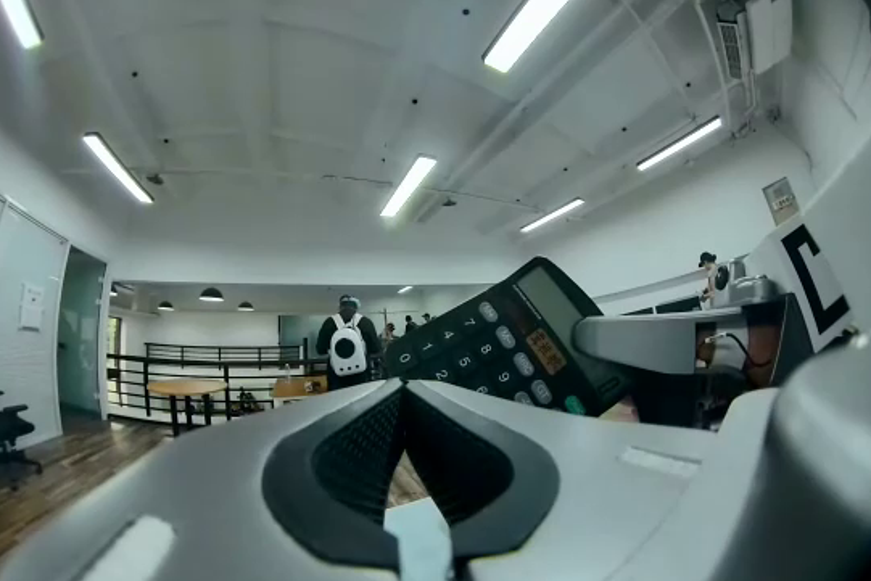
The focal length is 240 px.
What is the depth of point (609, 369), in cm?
12.0
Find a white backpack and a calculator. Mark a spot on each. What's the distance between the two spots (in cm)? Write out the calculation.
White backpack: pixel (346, 354), depth ≈ 204.2 cm
Calculator: pixel (507, 343), depth ≈ 14.2 cm
Offset across the image ≈ 95.1 cm
Depth offset = 204.2 - 14.2 = 190.0 cm
Distance = sqrt(offset across the image^2 + depth offset^2) = sqrt(95.1^2 + 190.0^2) = 212.5 cm
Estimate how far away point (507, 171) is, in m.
3.41
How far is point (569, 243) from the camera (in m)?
4.72
